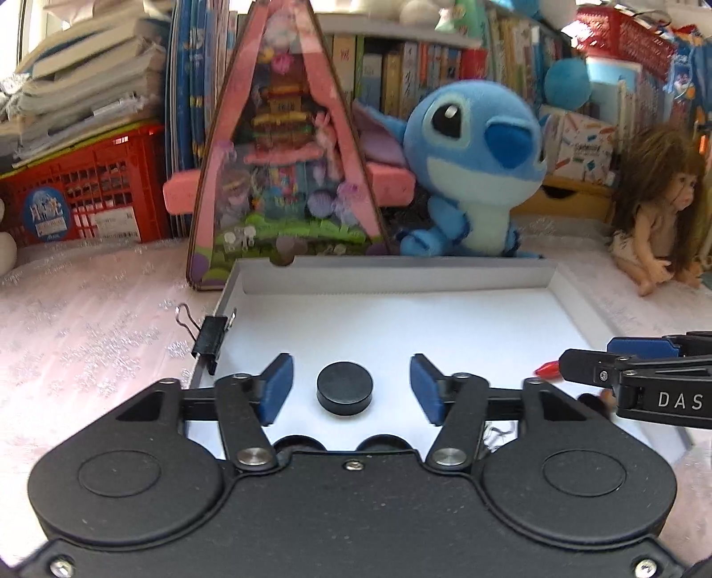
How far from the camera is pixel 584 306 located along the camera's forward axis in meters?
0.245

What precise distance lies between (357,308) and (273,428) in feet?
0.395

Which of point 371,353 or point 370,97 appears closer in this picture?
point 371,353

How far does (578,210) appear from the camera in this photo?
0.397m

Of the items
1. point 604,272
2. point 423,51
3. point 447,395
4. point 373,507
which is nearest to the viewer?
point 373,507

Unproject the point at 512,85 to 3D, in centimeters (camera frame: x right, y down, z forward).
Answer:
(22.0, -27.2, 36.5)

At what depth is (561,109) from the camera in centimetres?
34.7

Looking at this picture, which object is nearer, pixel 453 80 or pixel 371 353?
pixel 371 353

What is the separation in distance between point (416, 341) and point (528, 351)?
0.090 m

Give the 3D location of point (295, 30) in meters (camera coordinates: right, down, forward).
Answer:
(-0.039, -0.168, 0.173)

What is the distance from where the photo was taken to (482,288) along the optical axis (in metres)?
0.289

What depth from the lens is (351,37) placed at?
0.963ft

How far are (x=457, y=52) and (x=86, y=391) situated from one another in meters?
0.484

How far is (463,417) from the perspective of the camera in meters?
0.075

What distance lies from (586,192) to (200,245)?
49.8 centimetres

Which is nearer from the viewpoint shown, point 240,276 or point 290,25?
point 290,25

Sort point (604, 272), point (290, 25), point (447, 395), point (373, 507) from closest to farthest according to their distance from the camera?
point (373, 507) < point (447, 395) < point (290, 25) < point (604, 272)

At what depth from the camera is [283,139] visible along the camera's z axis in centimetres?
23.8

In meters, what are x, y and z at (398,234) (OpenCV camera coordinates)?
(0.038, -0.040, 0.287)

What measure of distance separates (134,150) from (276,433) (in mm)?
305

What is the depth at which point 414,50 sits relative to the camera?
1.025 ft

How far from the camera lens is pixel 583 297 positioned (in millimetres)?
246

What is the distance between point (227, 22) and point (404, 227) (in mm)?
279
